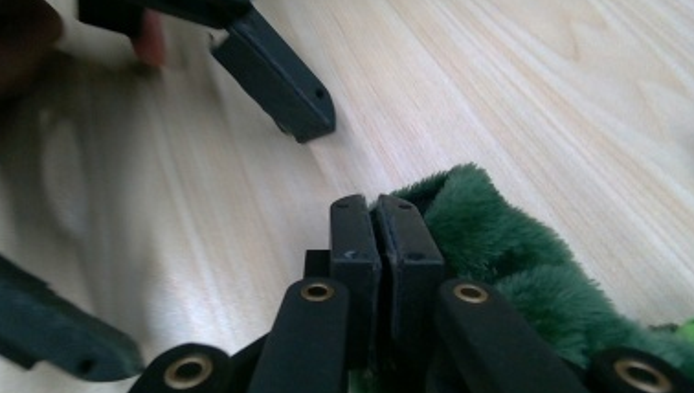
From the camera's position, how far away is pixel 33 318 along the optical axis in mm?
77

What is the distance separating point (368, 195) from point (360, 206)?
36 millimetres

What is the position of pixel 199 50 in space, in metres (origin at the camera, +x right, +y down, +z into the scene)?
(-0.062, -0.061, 0.164)

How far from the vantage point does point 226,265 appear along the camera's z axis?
0.388 feet

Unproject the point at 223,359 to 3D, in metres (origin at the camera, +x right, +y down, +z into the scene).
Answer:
(-0.017, 0.023, 0.054)

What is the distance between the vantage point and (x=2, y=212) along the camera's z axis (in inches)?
5.08

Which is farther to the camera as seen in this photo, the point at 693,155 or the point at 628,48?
the point at 628,48

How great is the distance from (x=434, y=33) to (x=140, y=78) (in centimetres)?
12.1

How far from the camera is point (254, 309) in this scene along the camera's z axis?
112mm

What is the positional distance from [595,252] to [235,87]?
13.4 centimetres

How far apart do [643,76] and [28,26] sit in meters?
0.212

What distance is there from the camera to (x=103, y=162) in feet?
0.453

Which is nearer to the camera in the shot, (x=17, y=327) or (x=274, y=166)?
(x=17, y=327)

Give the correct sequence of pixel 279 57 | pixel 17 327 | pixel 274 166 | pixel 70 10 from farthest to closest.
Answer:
pixel 70 10, pixel 274 166, pixel 279 57, pixel 17 327

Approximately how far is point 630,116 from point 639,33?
4.4 centimetres

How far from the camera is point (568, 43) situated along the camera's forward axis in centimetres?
15.9

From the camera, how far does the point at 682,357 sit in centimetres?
6.8

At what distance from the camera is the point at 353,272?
7.2 cm

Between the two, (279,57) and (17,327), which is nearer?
(17,327)

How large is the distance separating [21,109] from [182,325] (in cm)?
11.7

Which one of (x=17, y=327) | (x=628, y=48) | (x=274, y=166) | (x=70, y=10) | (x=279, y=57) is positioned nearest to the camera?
(x=17, y=327)

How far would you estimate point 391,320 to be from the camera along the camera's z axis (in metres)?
0.073

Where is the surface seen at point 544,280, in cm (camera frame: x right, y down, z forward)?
(3.5, 1.5, 7.2)
